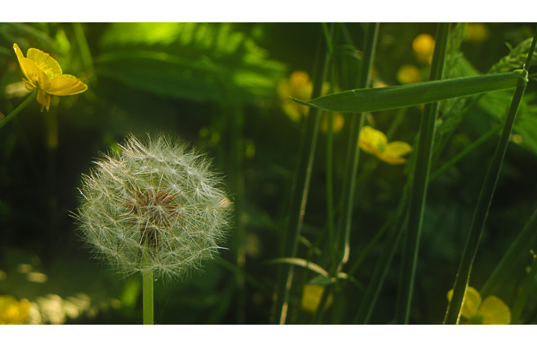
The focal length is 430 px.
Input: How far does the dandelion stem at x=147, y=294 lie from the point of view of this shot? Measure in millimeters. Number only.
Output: 129
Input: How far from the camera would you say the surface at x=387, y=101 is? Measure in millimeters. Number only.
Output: 107
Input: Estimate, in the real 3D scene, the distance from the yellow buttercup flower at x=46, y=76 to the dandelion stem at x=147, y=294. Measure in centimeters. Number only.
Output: 7.2
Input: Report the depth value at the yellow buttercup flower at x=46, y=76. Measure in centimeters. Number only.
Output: 12.9
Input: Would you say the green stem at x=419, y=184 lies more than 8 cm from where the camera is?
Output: Yep.
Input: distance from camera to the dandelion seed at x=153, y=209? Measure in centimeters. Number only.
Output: 13.0
